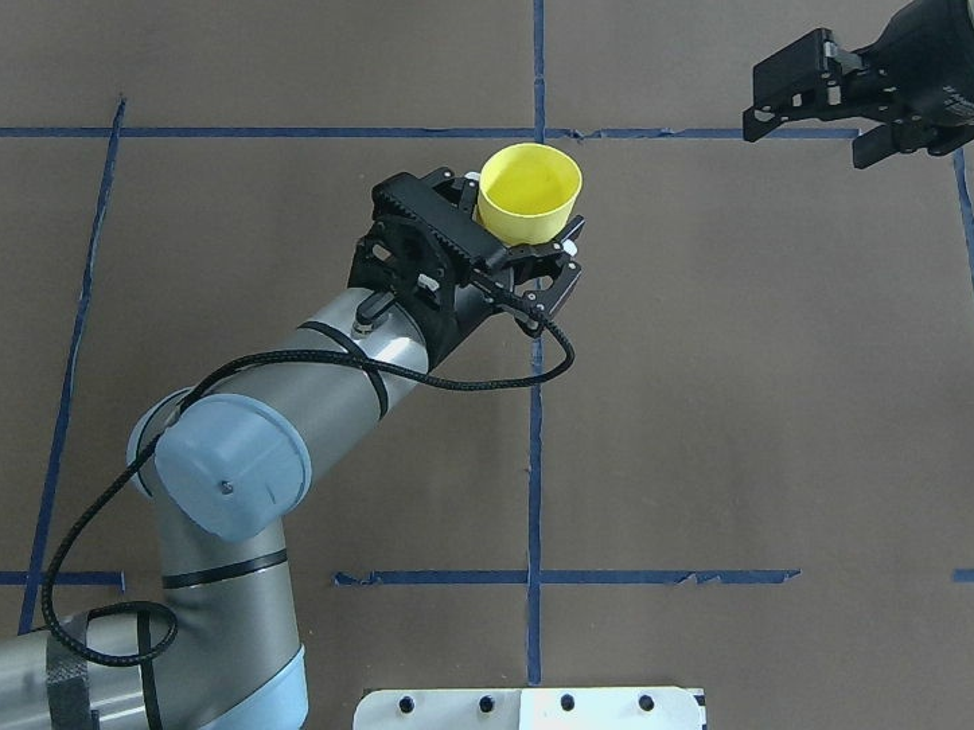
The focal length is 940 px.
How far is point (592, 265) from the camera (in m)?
0.852
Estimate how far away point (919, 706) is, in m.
0.726
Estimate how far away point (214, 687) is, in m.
0.549
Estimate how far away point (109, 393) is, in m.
0.805
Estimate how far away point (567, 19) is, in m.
0.945
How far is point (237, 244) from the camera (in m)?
0.854
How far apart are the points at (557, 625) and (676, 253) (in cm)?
33.2
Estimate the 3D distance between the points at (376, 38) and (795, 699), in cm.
69.9
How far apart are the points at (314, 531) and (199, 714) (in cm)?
22.2
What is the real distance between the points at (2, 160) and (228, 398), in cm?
54.2
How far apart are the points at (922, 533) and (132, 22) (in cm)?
87.1
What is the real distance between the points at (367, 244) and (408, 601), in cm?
34.1
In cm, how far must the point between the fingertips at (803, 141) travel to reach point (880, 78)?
10.9
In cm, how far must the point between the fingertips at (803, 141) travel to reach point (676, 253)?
23.8
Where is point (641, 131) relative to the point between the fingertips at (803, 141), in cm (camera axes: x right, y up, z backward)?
-8.8, 3.9, -26.2
